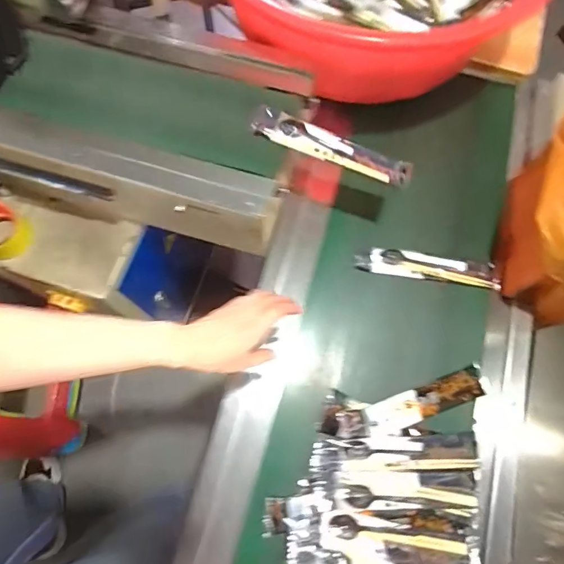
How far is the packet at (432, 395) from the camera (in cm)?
61.8
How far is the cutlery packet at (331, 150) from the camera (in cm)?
62.1
